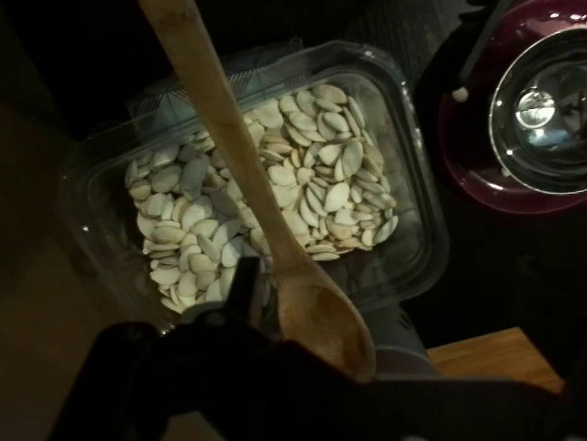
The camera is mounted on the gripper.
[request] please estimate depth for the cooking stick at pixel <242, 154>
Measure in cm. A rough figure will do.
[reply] about 21 centimetres
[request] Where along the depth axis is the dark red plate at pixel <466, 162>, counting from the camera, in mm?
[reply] about 407 millimetres
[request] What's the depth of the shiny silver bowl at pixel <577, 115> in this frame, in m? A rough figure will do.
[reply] about 0.36 metres
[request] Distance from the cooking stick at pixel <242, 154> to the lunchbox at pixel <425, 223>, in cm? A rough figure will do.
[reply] about 10 centimetres
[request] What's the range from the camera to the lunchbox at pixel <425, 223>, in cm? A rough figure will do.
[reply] about 25 centimetres
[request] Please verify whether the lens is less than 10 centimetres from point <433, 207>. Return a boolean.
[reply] false
